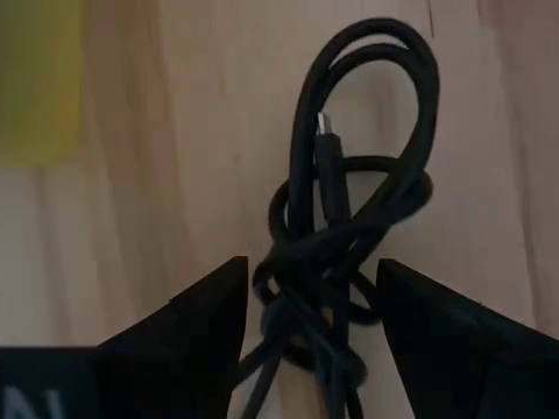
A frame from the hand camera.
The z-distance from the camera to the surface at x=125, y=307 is 13.4 cm.
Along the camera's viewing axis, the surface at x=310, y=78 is 11.3 cm out.
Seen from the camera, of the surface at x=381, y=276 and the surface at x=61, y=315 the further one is the surface at x=61, y=315.
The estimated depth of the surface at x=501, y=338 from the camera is 6.2 cm.
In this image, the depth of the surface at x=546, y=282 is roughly 12.9 cm.
